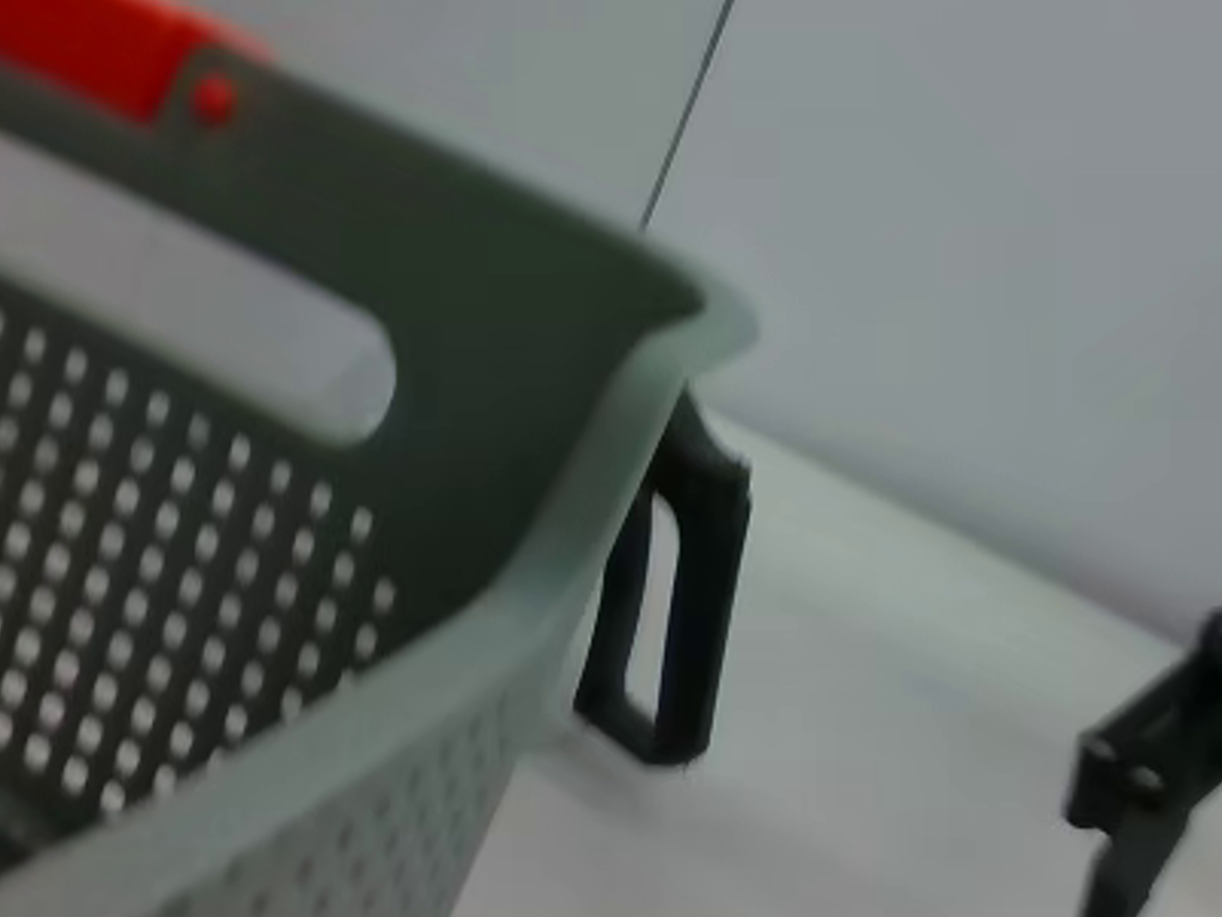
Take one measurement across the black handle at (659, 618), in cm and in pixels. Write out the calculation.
Real span ~ 9.9 cm
Edge pixels: (635, 757), (697, 412)
Span in the image = sqrt((697 - 635)**2 + (757 - 412)**2) = 351 px
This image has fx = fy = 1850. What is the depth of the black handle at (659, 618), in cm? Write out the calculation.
Depth = focal length * real span / span in the image = 1850 * 9.9 / 351 = 52.2 cm
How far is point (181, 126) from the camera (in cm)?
35.7
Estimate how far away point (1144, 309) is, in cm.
86.3
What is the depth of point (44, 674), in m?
0.381
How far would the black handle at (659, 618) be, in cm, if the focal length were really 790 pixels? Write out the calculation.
Depth = focal length * real span / span in the image = 790 * 9.9 / 351 = 22.3 cm
